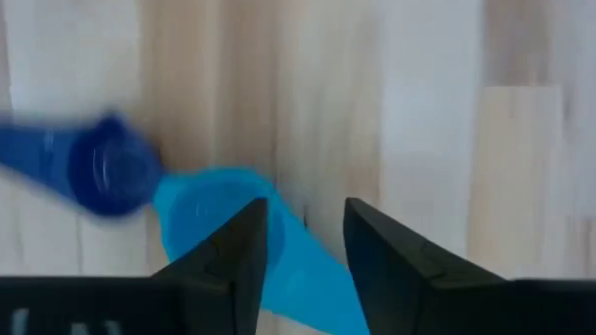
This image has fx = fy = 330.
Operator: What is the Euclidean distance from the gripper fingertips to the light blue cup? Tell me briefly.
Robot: Right now, the light blue cup is 5.8cm from the gripper tips.
